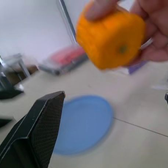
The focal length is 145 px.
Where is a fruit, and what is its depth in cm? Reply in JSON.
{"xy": [109, 36], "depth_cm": 12.5}
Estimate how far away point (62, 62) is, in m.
0.744
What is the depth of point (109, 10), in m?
0.126
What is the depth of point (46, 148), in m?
0.071
